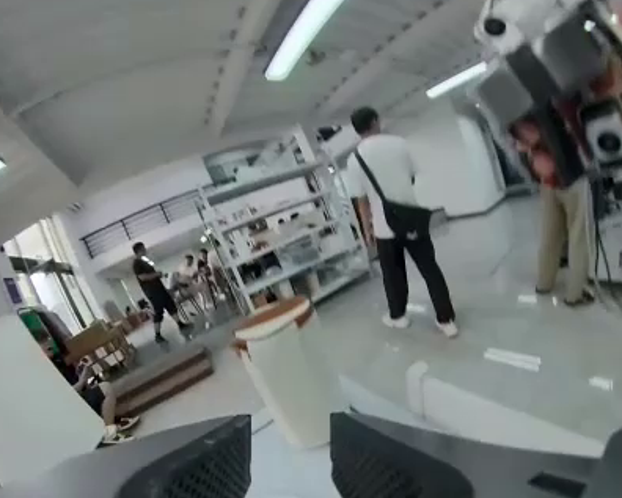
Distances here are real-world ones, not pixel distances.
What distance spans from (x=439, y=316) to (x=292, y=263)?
2053mm

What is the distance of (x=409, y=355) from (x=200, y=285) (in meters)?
4.04

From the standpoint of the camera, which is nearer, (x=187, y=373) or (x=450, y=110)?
(x=187, y=373)

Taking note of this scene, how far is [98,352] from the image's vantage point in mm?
2415

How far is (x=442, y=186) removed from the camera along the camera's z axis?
5.83m

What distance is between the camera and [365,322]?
98.69 inches

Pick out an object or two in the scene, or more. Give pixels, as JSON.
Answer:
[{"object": "brown lid", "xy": [277, 316]}]

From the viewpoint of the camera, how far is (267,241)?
10.140 feet

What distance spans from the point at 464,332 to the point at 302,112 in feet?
12.62

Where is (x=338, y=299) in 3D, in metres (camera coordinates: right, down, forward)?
(0.401, 0.708, 3.358)

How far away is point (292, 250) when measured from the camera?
3.34 meters

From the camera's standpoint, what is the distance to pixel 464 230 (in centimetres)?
469.1

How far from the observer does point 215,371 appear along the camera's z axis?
95.54 inches

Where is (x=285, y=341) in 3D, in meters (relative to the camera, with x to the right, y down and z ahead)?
(-0.034, 0.124, 0.301)

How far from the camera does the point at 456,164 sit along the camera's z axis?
5.39 meters

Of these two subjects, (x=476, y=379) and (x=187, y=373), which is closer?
(x=476, y=379)

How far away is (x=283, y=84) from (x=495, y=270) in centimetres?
347.5

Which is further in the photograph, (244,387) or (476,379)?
(244,387)
